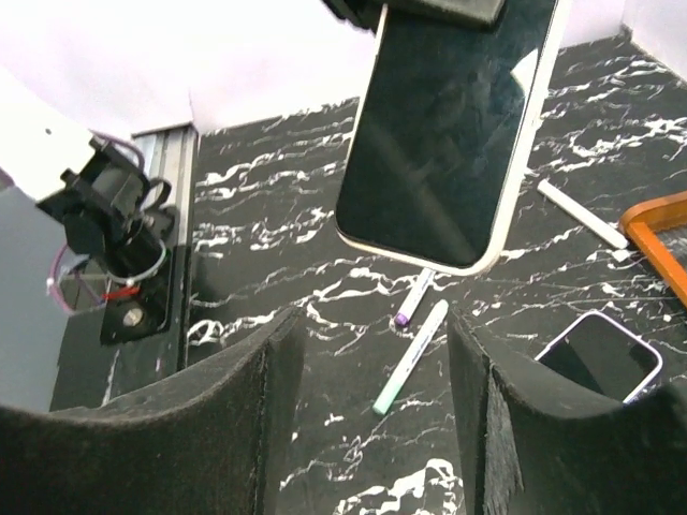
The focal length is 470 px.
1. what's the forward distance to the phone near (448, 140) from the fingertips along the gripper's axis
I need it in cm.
7cm ahead.
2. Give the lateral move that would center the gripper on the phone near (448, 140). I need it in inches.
About 1in right.
